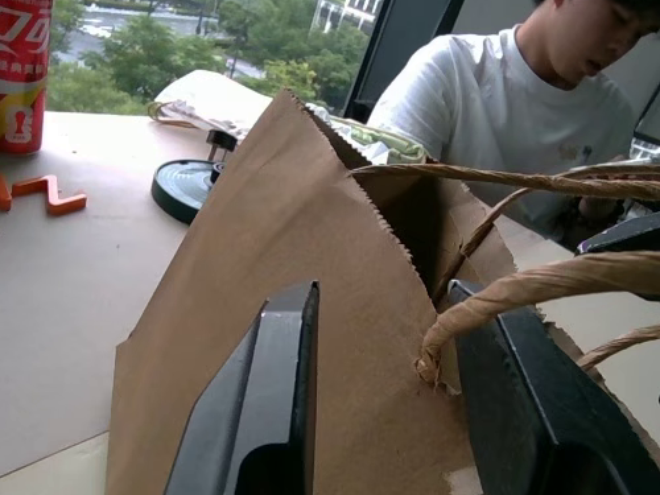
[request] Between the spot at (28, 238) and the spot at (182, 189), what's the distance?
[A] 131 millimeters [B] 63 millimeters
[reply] [A]
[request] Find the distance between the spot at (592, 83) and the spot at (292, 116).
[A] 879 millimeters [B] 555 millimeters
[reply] [A]
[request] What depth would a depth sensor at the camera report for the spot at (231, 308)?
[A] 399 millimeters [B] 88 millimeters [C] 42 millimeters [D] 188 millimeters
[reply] [D]
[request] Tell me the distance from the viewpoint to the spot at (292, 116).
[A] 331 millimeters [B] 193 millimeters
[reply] [B]
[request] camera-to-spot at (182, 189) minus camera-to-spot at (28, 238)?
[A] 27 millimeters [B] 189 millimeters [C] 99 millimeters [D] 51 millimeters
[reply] [C]
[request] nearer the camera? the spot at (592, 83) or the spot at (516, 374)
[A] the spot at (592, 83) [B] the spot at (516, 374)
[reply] [B]
